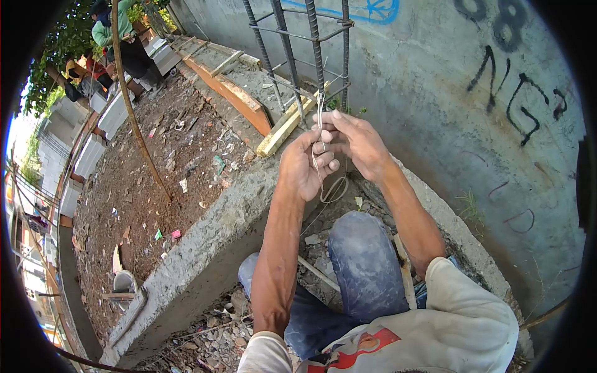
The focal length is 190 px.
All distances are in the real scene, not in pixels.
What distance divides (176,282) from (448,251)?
0.969 m

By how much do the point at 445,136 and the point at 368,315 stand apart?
1.060 m

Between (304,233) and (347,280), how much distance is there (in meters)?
0.512

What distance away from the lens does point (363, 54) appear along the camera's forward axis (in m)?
0.946

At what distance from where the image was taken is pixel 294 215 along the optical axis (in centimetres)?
32.3

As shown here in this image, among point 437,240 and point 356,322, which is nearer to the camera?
point 437,240

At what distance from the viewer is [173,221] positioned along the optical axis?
0.888 metres

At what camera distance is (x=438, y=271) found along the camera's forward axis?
0.818ft

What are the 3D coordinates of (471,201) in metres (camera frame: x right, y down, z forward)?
(1.007, 0.093, 0.777)

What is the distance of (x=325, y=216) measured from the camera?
868mm

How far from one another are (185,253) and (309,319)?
40.4 cm

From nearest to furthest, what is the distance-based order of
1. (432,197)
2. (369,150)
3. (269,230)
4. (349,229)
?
(369,150)
(269,230)
(349,229)
(432,197)

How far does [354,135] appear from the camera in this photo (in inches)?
11.63

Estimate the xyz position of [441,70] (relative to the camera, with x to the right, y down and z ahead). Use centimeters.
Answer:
(69.9, -56.2, 61.6)

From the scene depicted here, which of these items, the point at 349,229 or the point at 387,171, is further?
the point at 349,229

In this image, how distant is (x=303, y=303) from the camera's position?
0.455m

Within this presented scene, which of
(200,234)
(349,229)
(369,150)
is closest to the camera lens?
(369,150)

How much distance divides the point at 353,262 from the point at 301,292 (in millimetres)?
224

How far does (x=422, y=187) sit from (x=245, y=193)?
585 mm

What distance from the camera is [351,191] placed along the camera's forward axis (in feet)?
3.030

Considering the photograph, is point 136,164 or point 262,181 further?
point 136,164

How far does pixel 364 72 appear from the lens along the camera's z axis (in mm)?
1077

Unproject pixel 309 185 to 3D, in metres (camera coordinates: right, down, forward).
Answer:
(0.018, 0.001, 0.327)
